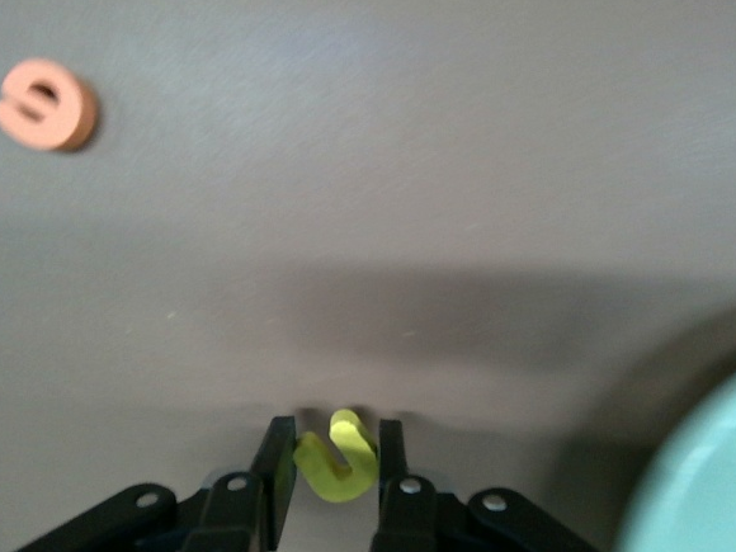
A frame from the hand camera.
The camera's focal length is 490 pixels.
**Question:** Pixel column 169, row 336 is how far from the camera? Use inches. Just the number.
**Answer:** 6.6

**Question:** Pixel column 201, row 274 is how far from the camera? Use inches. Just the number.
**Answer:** 6.5

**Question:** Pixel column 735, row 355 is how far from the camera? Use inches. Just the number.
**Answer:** 6.3

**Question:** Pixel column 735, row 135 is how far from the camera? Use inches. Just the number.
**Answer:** 6.0

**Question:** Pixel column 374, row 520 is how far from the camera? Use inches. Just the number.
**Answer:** 6.9

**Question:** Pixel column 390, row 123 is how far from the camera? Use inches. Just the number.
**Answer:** 6.1

